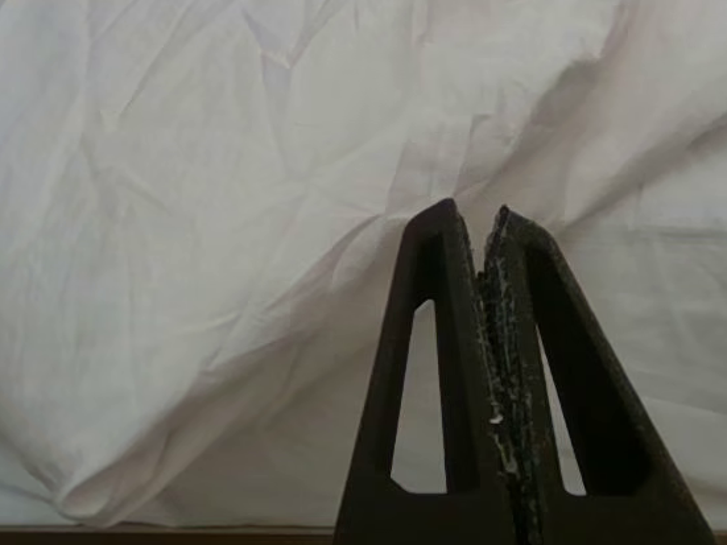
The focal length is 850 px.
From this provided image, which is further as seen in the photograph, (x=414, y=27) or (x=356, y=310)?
(x=356, y=310)

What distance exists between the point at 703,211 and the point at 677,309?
5.2 centimetres

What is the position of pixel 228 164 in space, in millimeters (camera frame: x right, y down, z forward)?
(-49, -39, 316)

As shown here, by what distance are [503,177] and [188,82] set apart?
141 mm

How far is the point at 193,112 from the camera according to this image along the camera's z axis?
1.089ft

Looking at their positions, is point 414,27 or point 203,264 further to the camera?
point 414,27

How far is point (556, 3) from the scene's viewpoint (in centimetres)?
35.6

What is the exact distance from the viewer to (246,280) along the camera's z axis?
0.297 metres

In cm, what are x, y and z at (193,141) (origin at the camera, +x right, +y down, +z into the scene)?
(-6.3, -4.9, 32.5)

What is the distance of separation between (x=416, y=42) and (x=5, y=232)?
0.566ft

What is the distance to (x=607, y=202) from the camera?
1.328 ft

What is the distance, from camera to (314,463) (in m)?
0.498

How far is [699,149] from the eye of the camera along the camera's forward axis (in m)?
0.416

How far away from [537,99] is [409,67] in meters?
0.052

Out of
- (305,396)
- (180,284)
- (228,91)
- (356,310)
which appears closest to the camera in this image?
(180,284)

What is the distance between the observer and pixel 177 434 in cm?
31.0

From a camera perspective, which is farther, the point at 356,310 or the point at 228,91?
the point at 356,310

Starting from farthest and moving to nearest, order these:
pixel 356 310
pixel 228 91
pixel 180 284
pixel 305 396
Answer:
1. pixel 305 396
2. pixel 356 310
3. pixel 228 91
4. pixel 180 284

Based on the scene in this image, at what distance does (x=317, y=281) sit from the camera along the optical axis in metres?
0.303

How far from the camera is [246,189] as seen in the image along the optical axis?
0.309 metres

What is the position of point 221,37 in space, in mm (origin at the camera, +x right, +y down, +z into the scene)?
(-58, -96, 353)

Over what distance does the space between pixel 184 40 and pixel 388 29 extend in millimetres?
86

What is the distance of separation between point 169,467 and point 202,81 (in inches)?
5.85
